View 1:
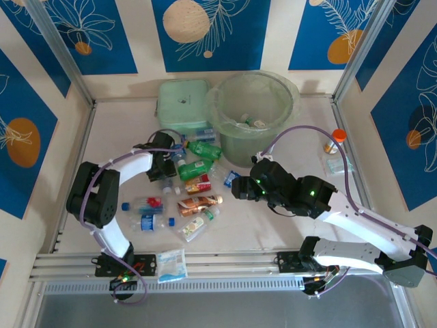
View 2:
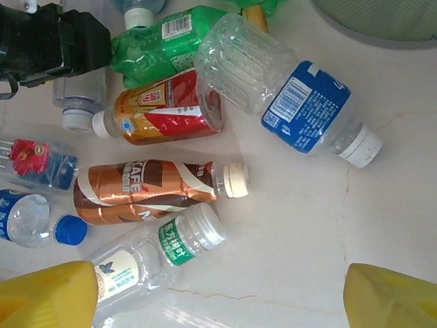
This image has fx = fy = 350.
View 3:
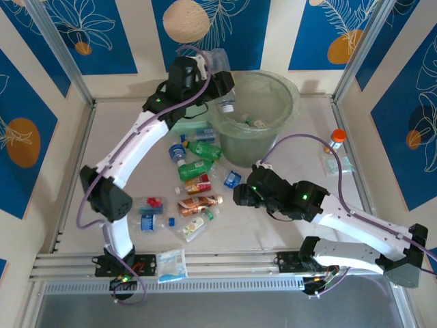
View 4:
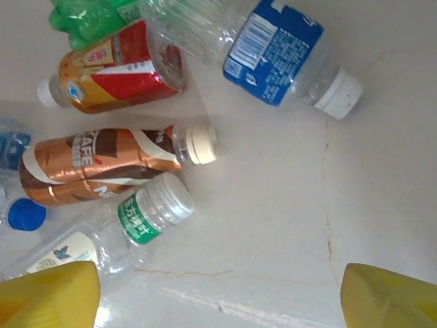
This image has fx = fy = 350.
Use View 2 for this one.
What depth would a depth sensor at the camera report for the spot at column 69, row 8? 391 mm
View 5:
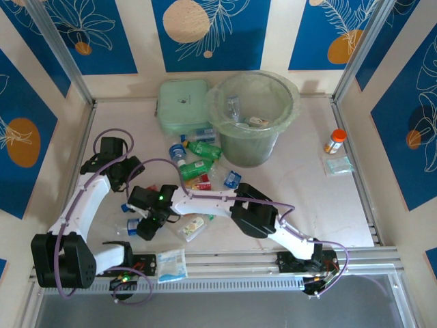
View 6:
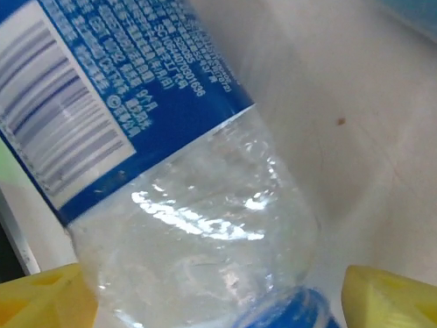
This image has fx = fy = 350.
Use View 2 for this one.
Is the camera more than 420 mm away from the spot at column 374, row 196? No
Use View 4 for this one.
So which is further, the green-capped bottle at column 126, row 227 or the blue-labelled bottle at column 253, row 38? The green-capped bottle
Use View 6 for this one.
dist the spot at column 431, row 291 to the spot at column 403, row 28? 69 mm
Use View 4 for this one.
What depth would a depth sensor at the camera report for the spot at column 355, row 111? 252 mm
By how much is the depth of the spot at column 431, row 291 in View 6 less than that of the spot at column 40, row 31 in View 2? 222 mm
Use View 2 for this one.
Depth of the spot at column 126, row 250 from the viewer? 298 mm
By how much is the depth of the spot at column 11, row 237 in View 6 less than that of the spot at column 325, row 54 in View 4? 85 mm
